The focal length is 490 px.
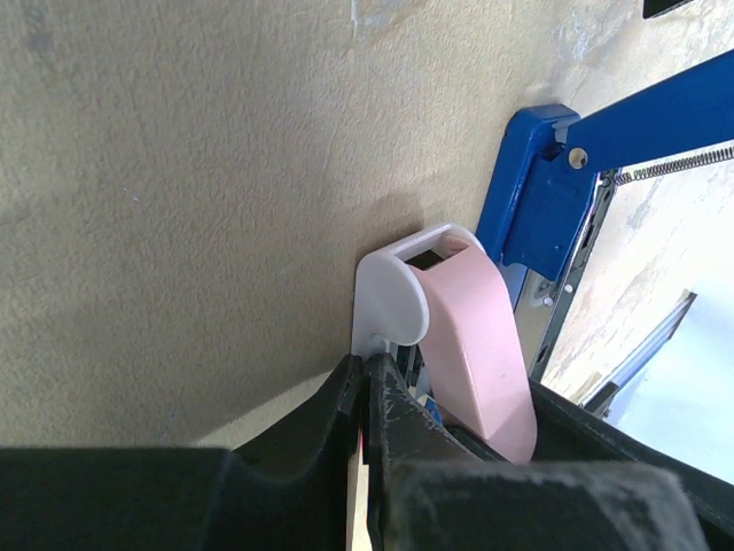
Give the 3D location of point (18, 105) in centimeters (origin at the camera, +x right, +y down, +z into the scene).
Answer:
(-4.7, -2.3, 6.9)

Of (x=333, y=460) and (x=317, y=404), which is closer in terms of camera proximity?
(x=333, y=460)

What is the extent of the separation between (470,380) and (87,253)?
8.4 centimetres

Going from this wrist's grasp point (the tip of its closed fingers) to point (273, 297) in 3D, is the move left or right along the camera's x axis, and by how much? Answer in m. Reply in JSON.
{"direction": "left", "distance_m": 0.023}

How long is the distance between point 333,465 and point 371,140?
0.239 ft

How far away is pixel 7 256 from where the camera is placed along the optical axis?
77mm

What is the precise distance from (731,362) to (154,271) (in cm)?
72.8

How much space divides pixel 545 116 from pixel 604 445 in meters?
0.10

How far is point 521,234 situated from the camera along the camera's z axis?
0.16 m

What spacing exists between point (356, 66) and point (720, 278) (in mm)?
652

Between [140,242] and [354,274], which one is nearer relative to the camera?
[140,242]

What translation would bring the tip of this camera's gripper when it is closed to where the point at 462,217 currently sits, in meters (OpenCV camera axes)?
(0.030, -0.045, 0.008)

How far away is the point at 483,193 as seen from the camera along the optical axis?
15.7 cm

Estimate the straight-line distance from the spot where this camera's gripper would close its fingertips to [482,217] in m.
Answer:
0.06

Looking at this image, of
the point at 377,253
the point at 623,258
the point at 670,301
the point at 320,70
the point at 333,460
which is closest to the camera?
the point at 333,460

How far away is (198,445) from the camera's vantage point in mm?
129

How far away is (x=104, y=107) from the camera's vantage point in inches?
2.96

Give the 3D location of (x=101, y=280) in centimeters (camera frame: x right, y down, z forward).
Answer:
(-4.6, 0.1, 8.9)

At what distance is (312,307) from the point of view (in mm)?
131

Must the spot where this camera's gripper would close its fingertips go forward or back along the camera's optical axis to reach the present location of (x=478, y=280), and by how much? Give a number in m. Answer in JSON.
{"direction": "back", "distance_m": 0.028}

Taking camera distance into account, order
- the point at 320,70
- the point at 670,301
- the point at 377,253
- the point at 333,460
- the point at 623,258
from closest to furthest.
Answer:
1. the point at 333,460
2. the point at 320,70
3. the point at 377,253
4. the point at 623,258
5. the point at 670,301

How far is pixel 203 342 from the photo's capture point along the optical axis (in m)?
0.11

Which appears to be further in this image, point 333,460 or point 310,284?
point 310,284

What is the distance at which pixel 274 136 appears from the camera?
0.10 m

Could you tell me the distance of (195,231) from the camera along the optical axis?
0.315 ft

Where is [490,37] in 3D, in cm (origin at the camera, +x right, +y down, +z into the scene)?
(3.1, -5.9, 12.1)

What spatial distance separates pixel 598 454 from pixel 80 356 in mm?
120
